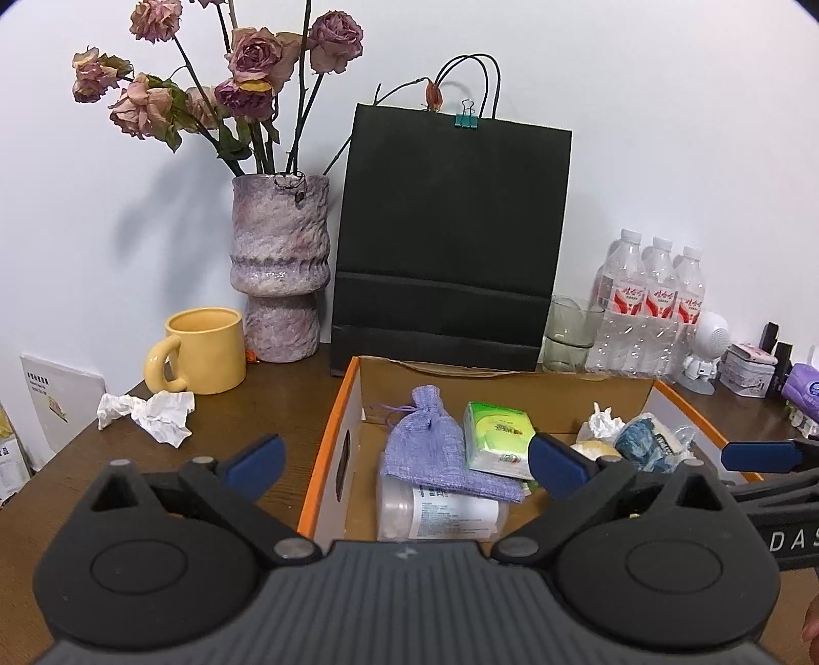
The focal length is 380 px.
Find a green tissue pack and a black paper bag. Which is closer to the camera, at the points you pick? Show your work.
Green tissue pack: at (499, 440), depth: about 24.4 cm
Black paper bag: at (451, 241), depth: about 41.4 cm
Depths: 24.4 < 41.4
Closer: green tissue pack
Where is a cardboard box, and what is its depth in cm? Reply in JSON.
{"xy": [324, 450], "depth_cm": 21.5}
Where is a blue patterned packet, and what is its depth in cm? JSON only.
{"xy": [645, 445], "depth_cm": 24.9}
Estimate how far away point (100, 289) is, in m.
0.58
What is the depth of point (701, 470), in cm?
7.2
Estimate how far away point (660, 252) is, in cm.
47.4
